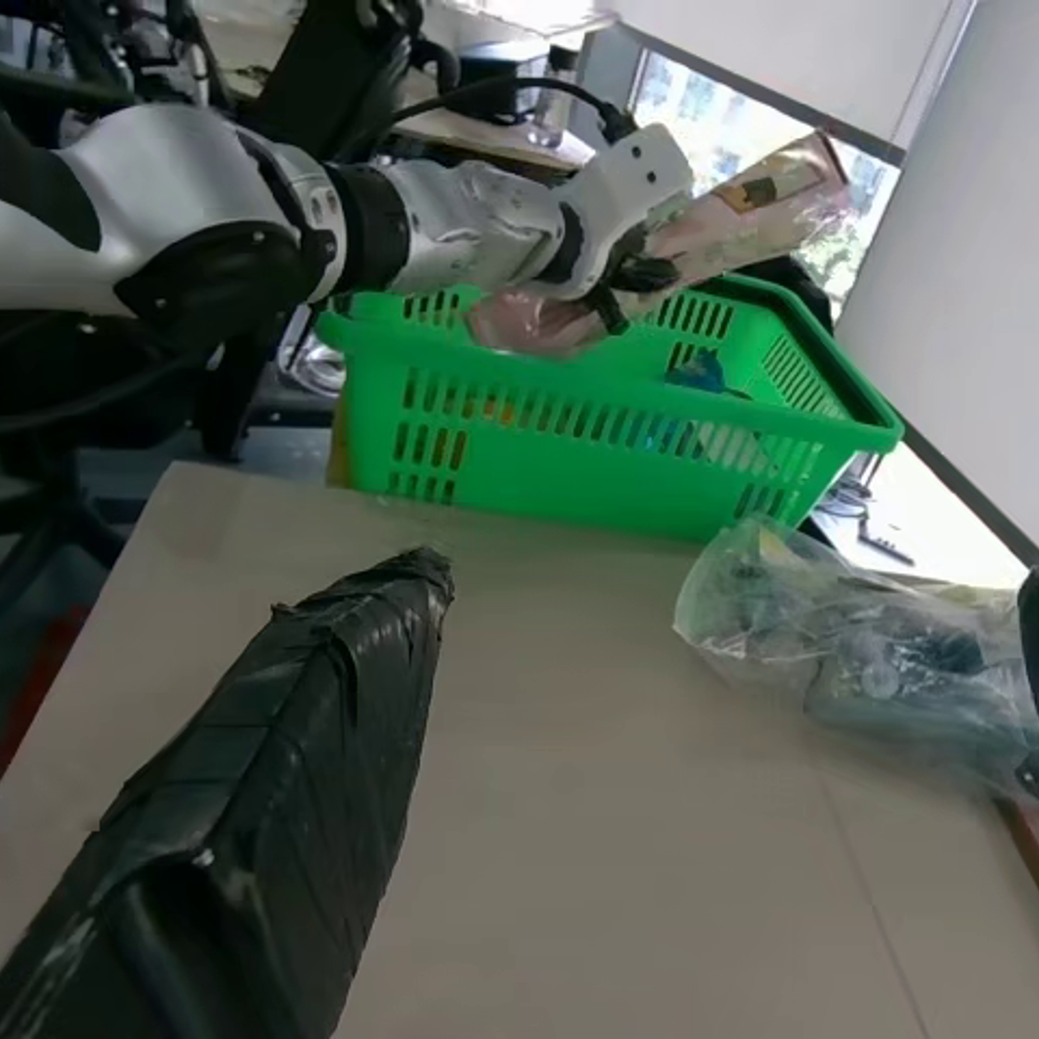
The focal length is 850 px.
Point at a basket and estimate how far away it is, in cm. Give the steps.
Pixel: (611, 436)
Opposite edges: (333, 429), (884, 400)
Apparent span = sqrt((884 - 333)**2 + (429 - 400)**2) = 552 px
Actual span ~ 34.9 cm
Depth = focal length * actual span / apparent span = 850 * 34.9 / 552 = 53.7 cm
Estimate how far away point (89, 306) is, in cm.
28.1
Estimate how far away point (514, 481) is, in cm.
53.4
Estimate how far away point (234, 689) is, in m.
0.067
